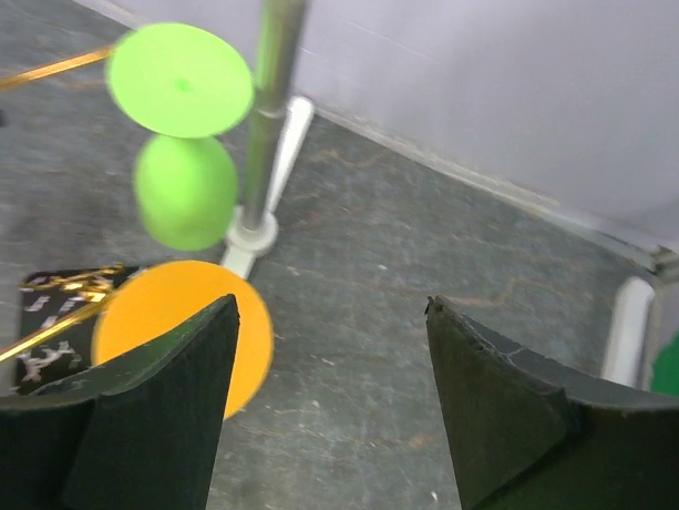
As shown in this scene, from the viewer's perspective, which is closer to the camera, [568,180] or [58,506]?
[58,506]

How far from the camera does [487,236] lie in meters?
0.572

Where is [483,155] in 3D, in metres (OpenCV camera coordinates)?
(0.183, -0.126, 0.550)

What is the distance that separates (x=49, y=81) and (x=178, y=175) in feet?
1.176

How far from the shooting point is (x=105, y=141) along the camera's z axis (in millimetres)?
504

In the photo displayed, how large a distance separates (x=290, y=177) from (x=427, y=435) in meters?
0.341

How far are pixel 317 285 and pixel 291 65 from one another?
0.306 metres

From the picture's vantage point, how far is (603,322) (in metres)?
0.569

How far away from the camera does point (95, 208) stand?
0.477m

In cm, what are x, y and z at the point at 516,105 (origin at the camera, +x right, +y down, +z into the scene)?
(18.9, -15.9, 46.1)

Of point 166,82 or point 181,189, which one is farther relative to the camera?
point 181,189

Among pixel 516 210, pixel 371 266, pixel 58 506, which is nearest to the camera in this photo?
pixel 58 506

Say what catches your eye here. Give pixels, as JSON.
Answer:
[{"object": "hanging lime-green glass", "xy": [182, 126]}]

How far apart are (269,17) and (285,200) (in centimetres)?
33.4

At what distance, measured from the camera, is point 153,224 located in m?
0.323

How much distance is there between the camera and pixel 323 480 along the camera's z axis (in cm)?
44.1

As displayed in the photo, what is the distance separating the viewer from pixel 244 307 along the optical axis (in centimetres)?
20.4

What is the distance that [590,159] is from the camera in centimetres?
49.8
